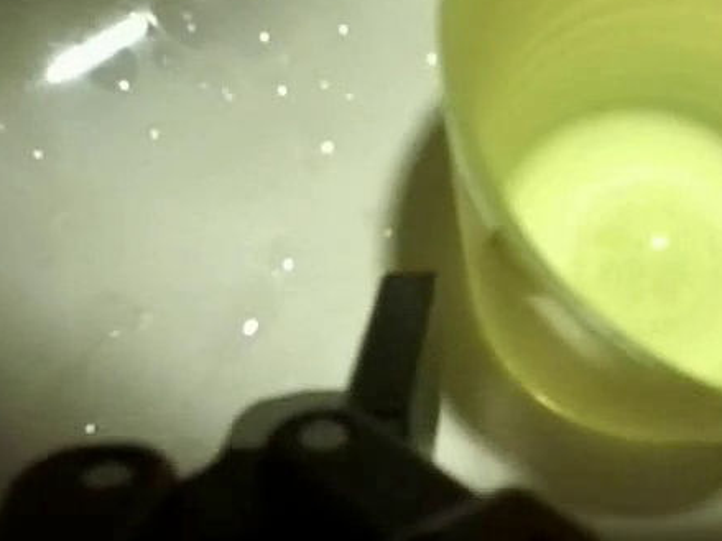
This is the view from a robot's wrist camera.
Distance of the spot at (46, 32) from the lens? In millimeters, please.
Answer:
It's 199 mm away.
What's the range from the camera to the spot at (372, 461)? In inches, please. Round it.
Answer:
4 in from the camera.
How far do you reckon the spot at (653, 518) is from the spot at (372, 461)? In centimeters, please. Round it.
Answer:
8 cm
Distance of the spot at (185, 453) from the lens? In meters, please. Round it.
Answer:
Somewhere near 0.18 m.
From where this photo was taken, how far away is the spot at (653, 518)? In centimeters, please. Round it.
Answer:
About 18 cm from the camera.
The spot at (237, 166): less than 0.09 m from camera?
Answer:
No.
